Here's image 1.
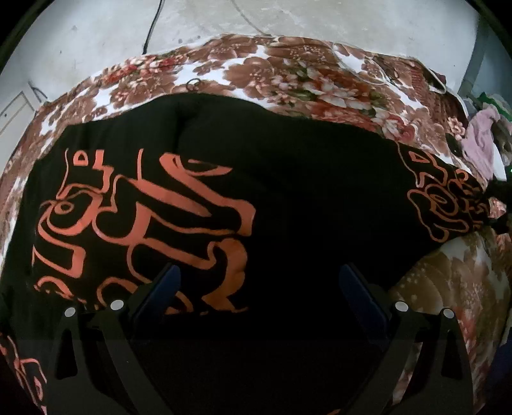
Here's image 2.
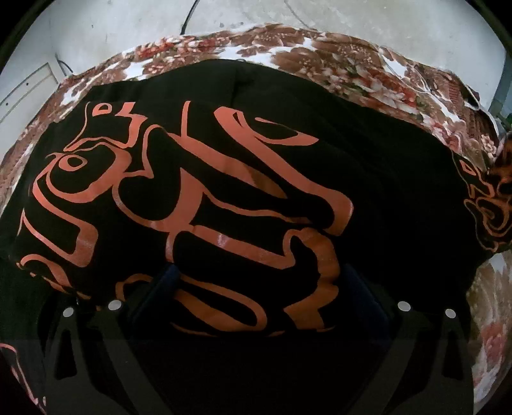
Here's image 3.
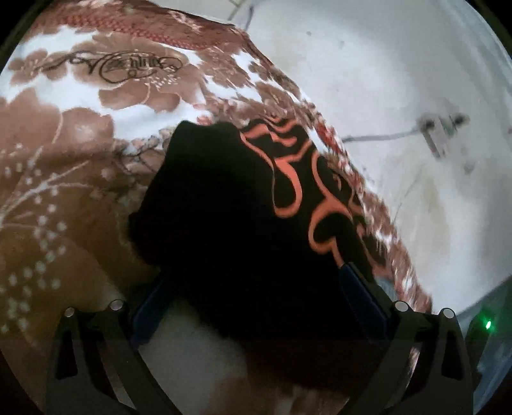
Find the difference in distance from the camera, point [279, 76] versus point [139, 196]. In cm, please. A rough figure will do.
48

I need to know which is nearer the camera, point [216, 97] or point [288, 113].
point [216, 97]

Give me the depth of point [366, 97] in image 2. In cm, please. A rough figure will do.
30

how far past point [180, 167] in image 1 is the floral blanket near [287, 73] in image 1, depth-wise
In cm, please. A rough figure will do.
21

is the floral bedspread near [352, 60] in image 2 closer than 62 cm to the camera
Yes

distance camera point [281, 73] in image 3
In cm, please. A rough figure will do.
60

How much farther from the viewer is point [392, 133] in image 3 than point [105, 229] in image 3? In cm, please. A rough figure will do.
50

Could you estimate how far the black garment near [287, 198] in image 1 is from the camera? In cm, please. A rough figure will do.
19

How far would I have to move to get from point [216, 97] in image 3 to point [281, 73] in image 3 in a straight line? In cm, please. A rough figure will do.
53

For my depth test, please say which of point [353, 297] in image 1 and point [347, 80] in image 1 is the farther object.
point [347, 80] in image 1

